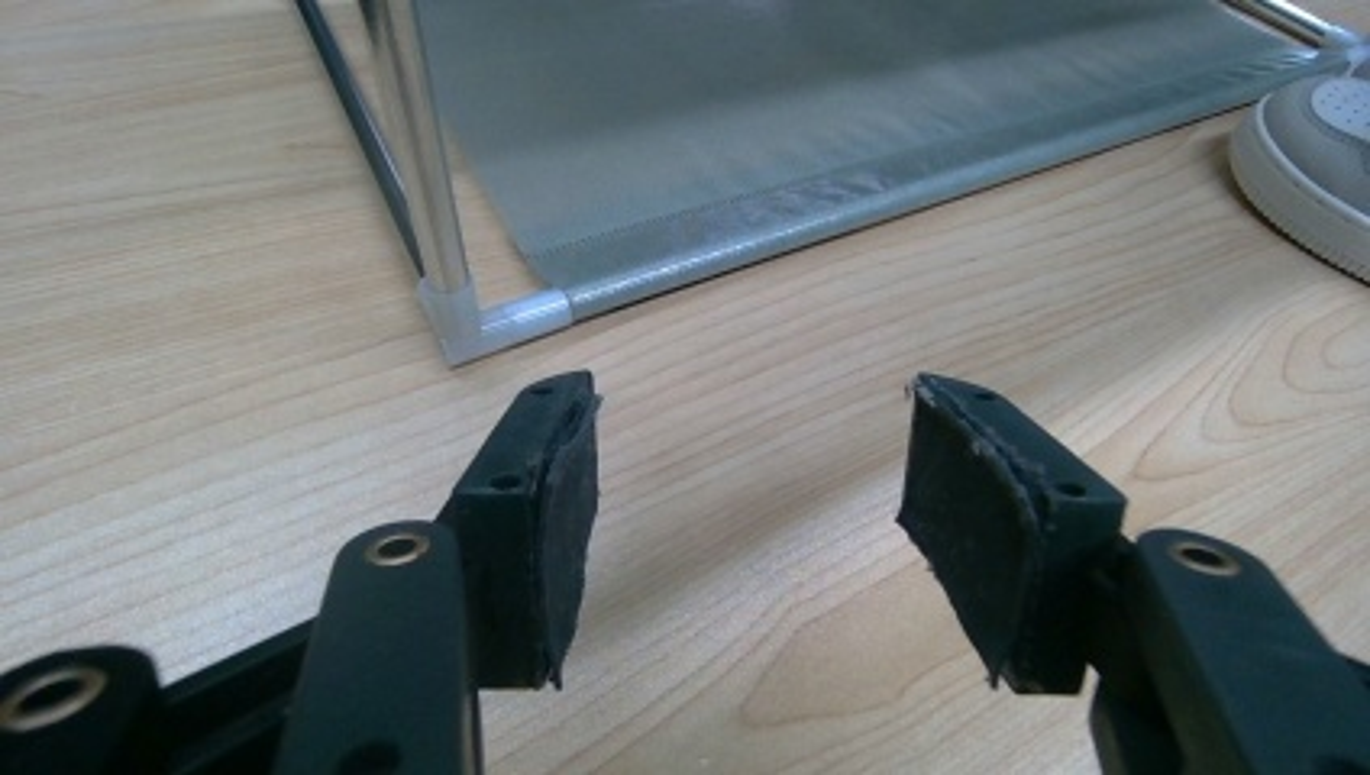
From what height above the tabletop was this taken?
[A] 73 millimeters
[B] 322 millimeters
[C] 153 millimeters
[C] 153 millimeters
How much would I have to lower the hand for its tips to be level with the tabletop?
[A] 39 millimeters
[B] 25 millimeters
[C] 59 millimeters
[C] 59 millimeters
